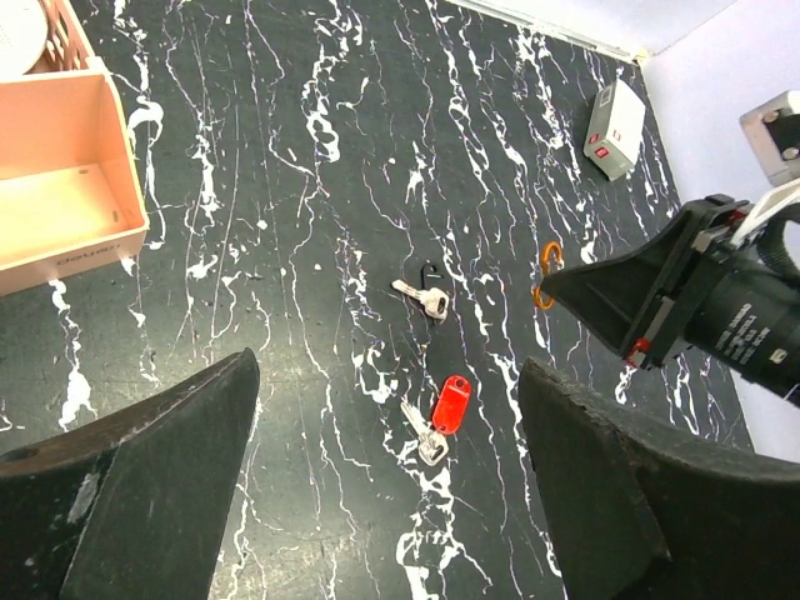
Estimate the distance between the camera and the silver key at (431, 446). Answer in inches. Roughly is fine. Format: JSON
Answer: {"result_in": 15}
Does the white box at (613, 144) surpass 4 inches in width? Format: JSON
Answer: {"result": false}
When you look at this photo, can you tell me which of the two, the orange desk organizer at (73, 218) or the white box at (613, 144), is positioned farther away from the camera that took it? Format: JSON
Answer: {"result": "white box"}
